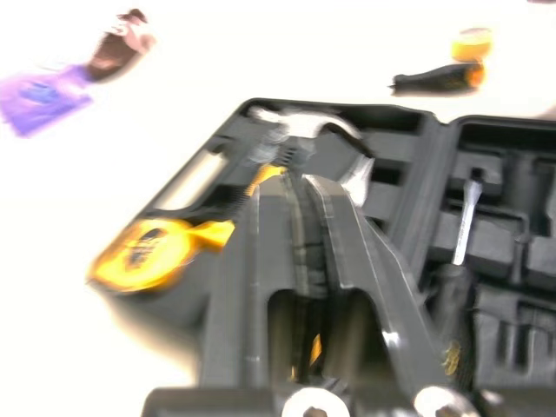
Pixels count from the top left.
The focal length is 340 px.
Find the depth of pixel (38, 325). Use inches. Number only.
10.2
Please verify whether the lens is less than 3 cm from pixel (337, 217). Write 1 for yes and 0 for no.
0
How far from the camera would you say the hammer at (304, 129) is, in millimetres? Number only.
283
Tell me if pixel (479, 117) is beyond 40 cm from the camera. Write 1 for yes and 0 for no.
0
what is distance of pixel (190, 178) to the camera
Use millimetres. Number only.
273
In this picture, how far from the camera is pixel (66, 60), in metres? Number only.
0.495
